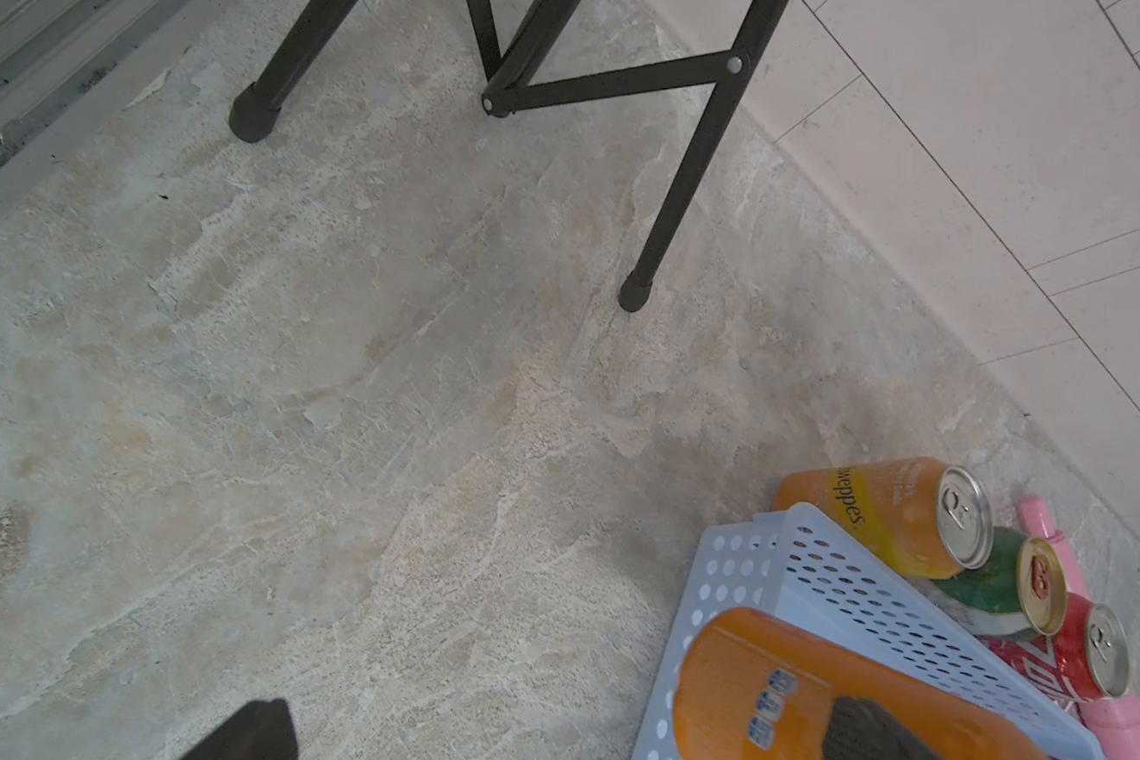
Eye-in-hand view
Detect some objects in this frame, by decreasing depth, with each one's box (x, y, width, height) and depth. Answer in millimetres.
1. green soda can: [922, 526, 146, 110]; 337 mm
2. orange soda can: [773, 457, 221, 122]; 312 mm

